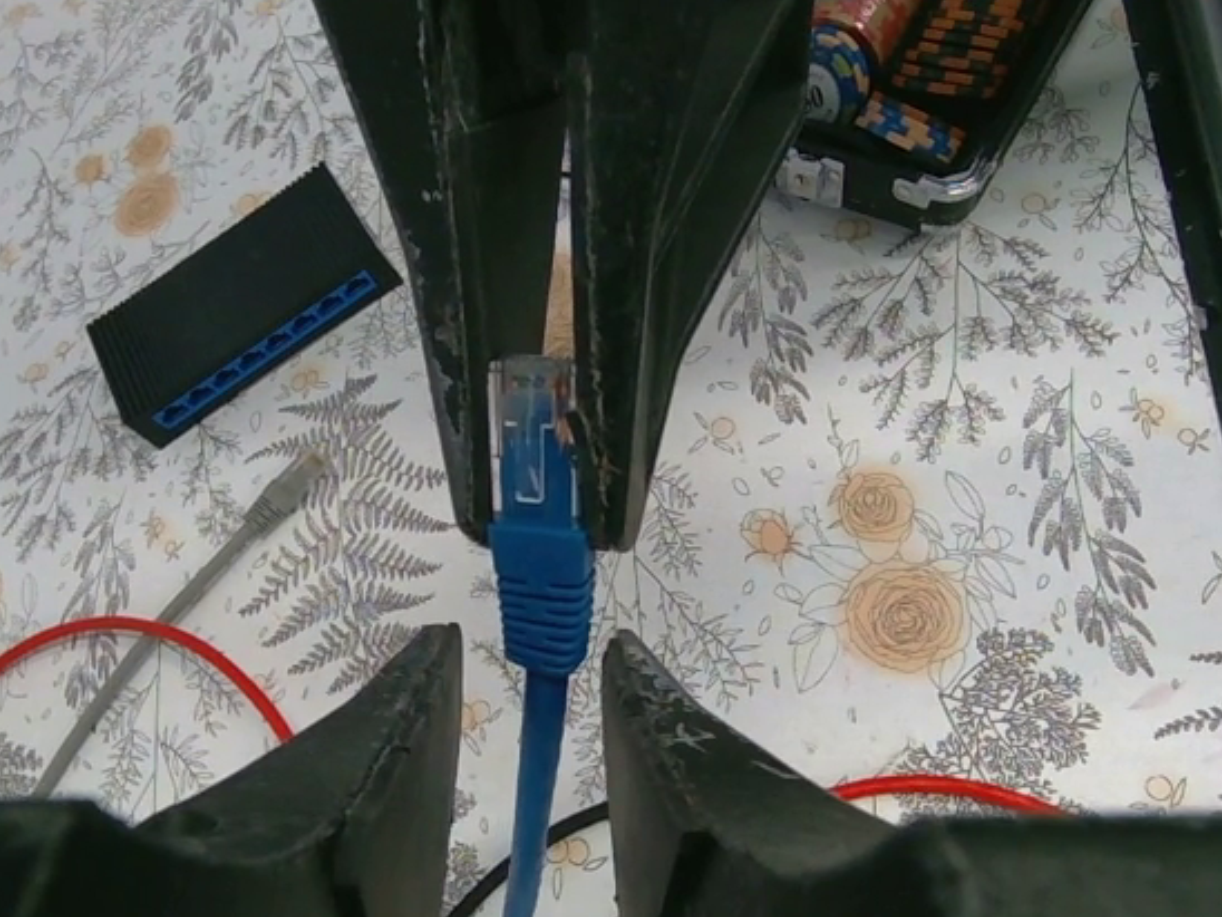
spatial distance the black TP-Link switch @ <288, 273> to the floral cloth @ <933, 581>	0.302 metres
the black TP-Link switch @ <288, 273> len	0.136 metres
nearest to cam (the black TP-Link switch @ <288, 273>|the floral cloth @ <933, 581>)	the floral cloth
